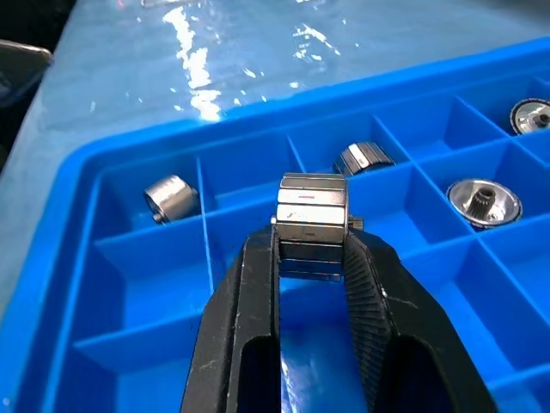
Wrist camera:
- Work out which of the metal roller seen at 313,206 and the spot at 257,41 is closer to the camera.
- the metal roller seen at 313,206
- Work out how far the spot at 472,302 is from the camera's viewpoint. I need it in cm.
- 14.0 centimeters
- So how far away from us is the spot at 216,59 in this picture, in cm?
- 37.0 centimeters
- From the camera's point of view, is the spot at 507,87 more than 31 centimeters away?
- no
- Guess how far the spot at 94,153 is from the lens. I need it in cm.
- 15.8 centimeters
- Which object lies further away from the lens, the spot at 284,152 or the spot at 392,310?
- the spot at 284,152
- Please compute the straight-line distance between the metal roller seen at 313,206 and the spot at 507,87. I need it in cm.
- 16.5 centimeters
